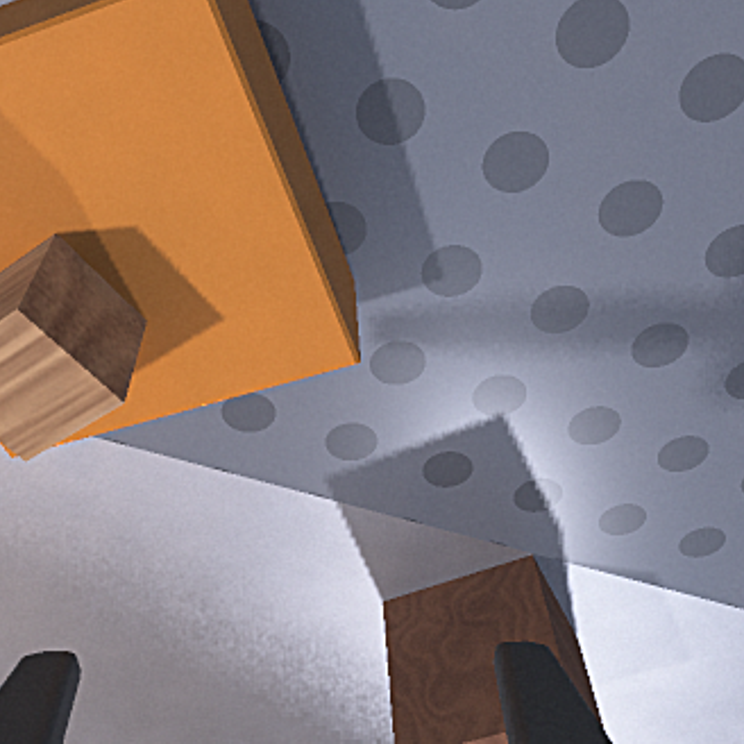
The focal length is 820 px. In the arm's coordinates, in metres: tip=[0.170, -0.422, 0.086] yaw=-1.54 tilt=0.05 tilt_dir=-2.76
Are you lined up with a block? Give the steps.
Block: pixel (37, 350)
Spot straight below the gripper: (295, 317)
Gap right in the picture ≈ -0.034 m
Gap up in the picture ≈ 0.030 m (measured in the arm's xy plane; from this camera angle, the point appears below the landing spot)
Picture right, in the arm's axes = (cos(yaw), sin(yaw)) = (cos(-1.54), sin(-1.54)) = (0.031, -1.000)
Picture up, in the arm's axes = (-sin(yaw), cos(yaw)) = (1.000, 0.031)
Move = gap right × picture right + gap up × picture up = -0.034 × (0.031, -1.000) + 0.030 × (1.000, 0.031) = (0.029, 0.035) m
Target = tip + move = (0.170, -0.422) + (0.029, 0.035) = (0.199, -0.387) m
Distance to move = √(0.029² + 0.035²) = 0.045 m
Lined up (within 0.02 m)? 0.045 ≥ 0.02, so no
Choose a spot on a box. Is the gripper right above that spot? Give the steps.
Box: pixel (94, 157)
Spot straight below the gripper: (295, 317)
Gap right in the picture ≈ -0.026 m
Gap up in the picture ≈ 0.050 m
Picture right, in the arm's axes = (cos(yaw), sin(yaw)) = (cos(-1.54), sin(-1.54)) = (0.031, -1.000)
Picture up, in the arm's axes = (-sin(yaw), cos(yaw)) = (1.000, 0.031)
Move = gap right × picture right + gap up × picture up = -0.026 × (0.031, -1.000) + 0.050 × (1.000, 0.031) = (0.049, 0.028) m
Target = tip + move = (0.170, -0.422) + (0.049, 0.028) = (0.219, -0.394) m
Distance to move = √(0.049² + 0.028²) = 0.056 m
Lined up (within 0.02 m)? 0.056 ≥ 0.02, so no
